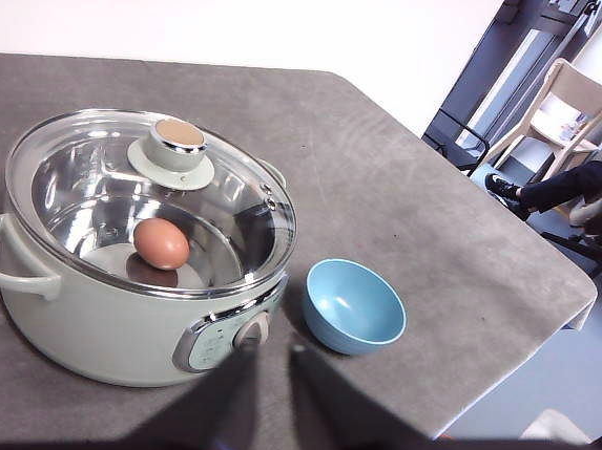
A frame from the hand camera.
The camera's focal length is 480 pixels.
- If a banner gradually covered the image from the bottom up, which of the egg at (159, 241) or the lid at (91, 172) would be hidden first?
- the egg
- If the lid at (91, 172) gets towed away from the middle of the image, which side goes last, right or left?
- right
